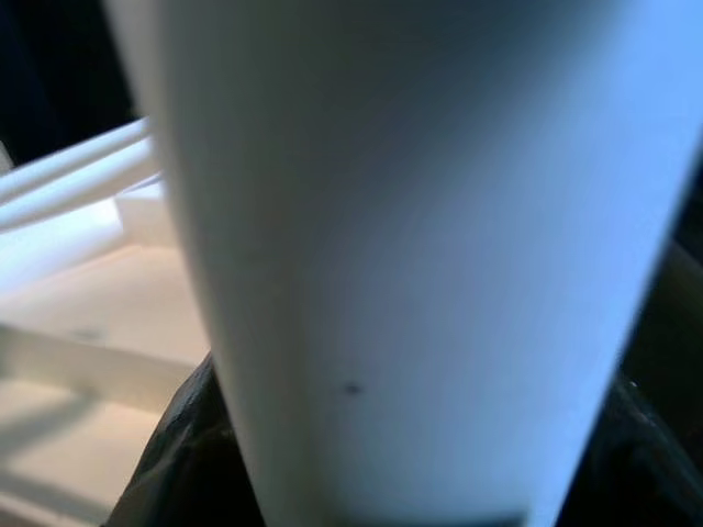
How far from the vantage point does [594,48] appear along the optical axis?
1.68 inches

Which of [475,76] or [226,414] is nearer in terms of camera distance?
[475,76]

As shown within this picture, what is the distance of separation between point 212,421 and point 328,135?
4.3cm

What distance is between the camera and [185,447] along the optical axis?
0.06 meters

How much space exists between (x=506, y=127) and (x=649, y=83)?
1.7 centimetres

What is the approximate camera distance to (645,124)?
1.93 inches

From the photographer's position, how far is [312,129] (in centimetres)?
4.5

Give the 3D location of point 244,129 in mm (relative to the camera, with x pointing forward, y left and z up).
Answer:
(46, 11, 13)

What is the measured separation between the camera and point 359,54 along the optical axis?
42 millimetres

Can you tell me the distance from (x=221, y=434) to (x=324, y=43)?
51 mm

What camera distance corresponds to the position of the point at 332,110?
0.144 feet

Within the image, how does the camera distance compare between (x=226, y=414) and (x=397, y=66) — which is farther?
(x=226, y=414)

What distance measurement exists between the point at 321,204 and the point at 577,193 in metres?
0.03

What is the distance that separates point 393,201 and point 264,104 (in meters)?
0.02

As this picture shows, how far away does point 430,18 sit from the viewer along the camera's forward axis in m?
0.04

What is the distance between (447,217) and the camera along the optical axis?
4.6cm

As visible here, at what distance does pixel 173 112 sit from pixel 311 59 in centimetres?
2.1

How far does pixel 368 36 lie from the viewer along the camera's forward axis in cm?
4.1

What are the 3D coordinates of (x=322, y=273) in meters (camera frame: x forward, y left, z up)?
(0.051, 0.003, -0.002)

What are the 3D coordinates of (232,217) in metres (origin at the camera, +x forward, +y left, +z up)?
(0.052, 0.014, 0.004)
